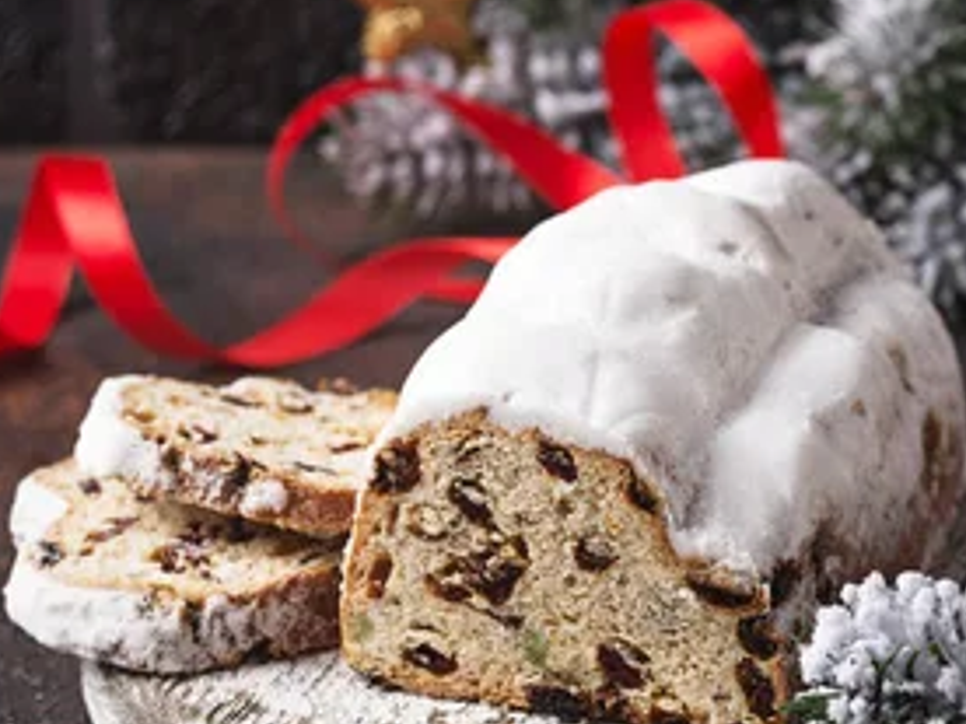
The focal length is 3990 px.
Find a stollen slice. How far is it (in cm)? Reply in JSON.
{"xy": [162, 578], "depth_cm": 99.2}
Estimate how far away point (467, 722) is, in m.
0.955
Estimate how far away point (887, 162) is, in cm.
130.8
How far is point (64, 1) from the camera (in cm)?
152.9
